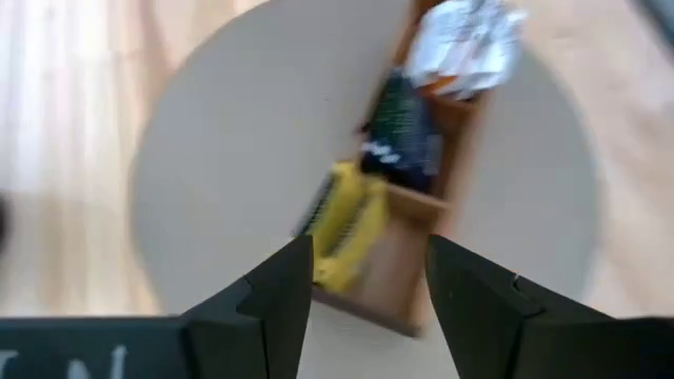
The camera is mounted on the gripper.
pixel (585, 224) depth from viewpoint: 259 mm
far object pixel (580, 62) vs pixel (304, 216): Pixel (580, 62)
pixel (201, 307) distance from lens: 64 mm
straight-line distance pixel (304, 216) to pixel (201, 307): 199 mm
